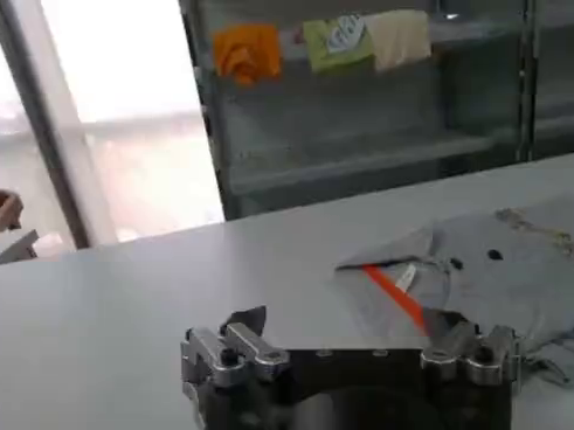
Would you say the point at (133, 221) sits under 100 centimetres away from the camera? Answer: No
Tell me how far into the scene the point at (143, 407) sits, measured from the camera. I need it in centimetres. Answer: Around 29.3 centimetres.
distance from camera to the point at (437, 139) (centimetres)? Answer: 133.6 centimetres.
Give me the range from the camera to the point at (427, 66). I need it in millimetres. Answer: 1529 millimetres or so.
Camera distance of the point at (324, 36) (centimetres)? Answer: I'd estimate 110.7 centimetres.
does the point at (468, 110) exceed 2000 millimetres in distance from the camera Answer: No
